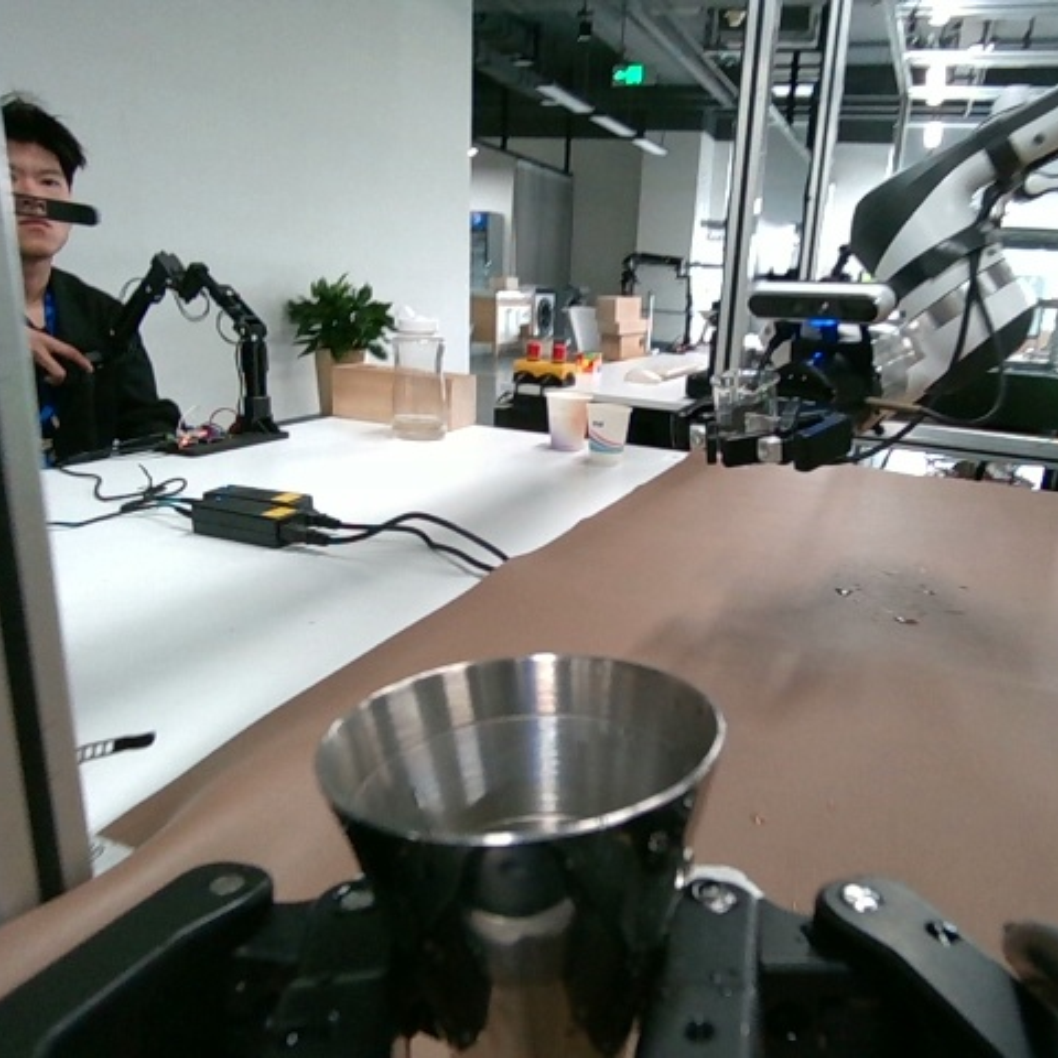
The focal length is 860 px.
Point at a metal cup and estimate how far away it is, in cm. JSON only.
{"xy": [514, 794], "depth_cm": 12.5}
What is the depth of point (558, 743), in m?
0.127
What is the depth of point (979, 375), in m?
0.603
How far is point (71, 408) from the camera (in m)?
1.473
